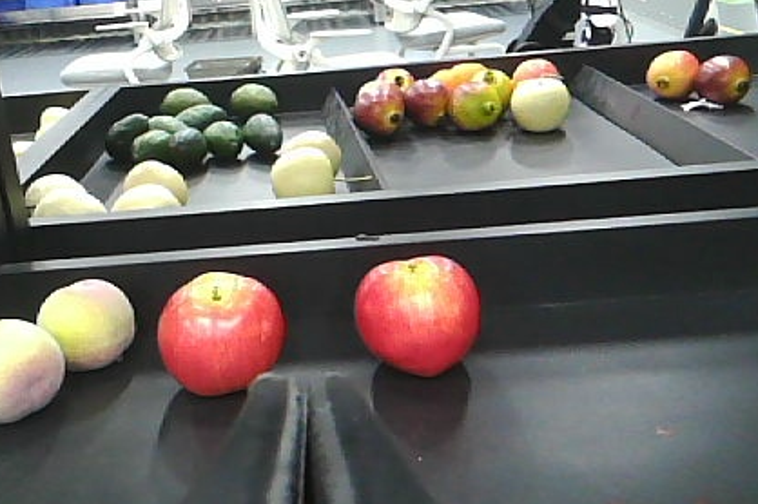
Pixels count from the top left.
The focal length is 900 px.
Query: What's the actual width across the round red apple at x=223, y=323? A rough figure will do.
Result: about 0.10 m
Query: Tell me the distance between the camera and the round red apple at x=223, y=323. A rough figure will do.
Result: about 0.67 m
